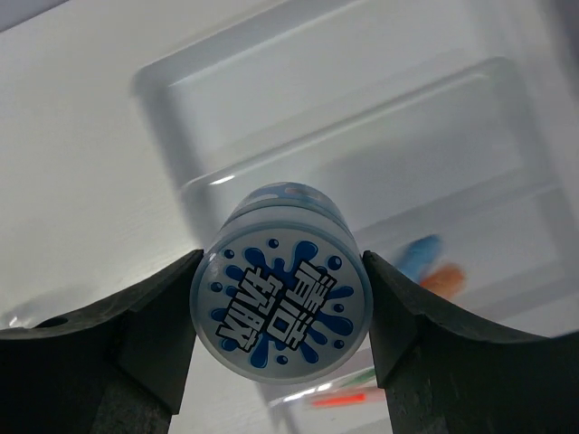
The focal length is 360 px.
In the real scene, the round blue-grey jar located at [281, 303] and the point at [278, 399] are separated by 23 centimetres, point to point.
Looking through the camera, the round blue-grey jar located at [281, 303] is about 12 centimetres away.
Of the point at [389, 324] and the point at [508, 91], the one nearer the lens is the point at [389, 324].
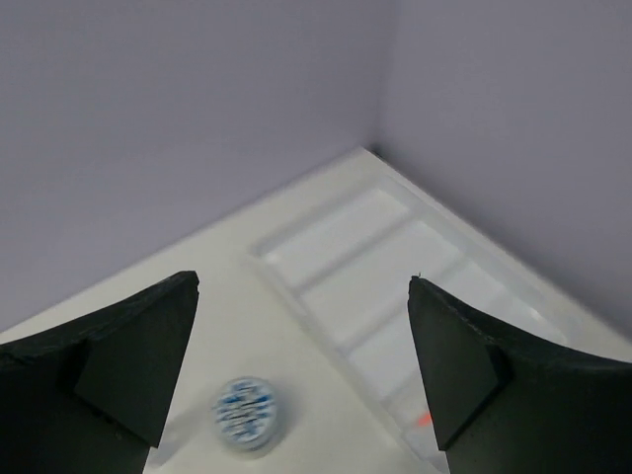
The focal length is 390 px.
In the real scene, the point at [510, 406] and the point at [445, 331] are separated by 3 centimetres, point to point.
Looking through the camera, the point at [567, 241] is about 53 centimetres away.
Of the point at [566, 109] and the blue-grey jar located at [245, 413], the one nearer the lens is the blue-grey jar located at [245, 413].
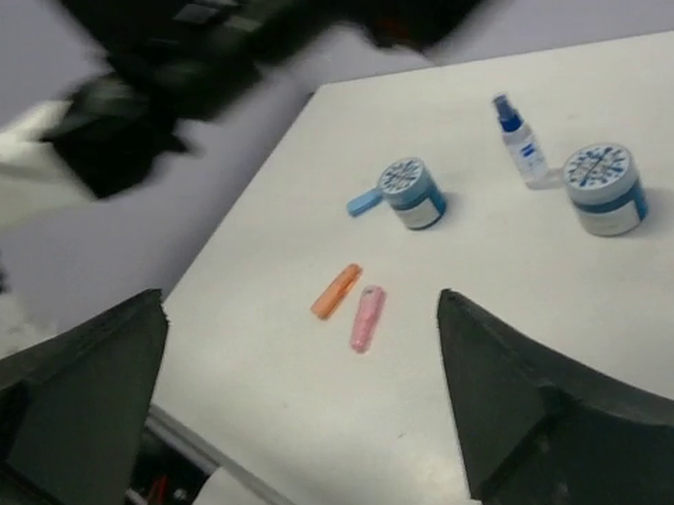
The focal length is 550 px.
In the real scene, the blue-capped bottle located at [516, 141] and the point at [597, 109] are separated by 15 centimetres, point to point.
Looking through the camera, the blue-capped bottle located at [516, 141] is about 59 centimetres away.
Of the point at [501, 61] and the point at [597, 109], the one nearer the lens is the point at [597, 109].
